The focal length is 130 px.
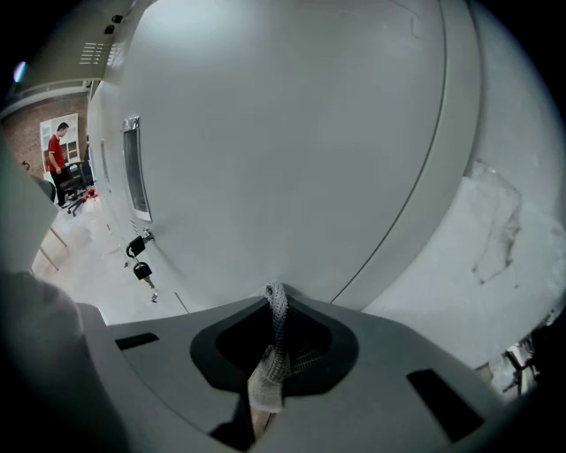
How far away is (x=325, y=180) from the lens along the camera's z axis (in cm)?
6.4

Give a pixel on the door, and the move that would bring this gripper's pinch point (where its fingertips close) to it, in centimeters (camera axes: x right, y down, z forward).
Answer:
[292,134], offset (1.2, -9.8, -5.0)

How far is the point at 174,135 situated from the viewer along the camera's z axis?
64mm

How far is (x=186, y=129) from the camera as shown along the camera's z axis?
0.201ft

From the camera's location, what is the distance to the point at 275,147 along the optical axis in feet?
0.199

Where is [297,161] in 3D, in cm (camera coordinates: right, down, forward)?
(0.8, -3.3, 6.2)

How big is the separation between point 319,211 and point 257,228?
4.0 cm

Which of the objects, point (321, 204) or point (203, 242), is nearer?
point (321, 204)

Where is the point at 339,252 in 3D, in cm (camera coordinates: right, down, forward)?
(3.7, 1.6, 8.3)

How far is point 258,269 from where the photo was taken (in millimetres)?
105

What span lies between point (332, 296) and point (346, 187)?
95 mm

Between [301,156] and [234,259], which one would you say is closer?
[301,156]

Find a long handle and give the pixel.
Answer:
(133, 169)

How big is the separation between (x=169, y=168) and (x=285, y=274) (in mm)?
121

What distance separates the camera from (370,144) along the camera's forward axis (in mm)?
51

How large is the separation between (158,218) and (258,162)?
118 millimetres

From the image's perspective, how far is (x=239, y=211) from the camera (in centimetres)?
8.2

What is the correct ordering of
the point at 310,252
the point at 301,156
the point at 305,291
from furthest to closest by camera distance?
the point at 305,291, the point at 310,252, the point at 301,156

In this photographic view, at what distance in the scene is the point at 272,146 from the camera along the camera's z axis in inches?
2.38
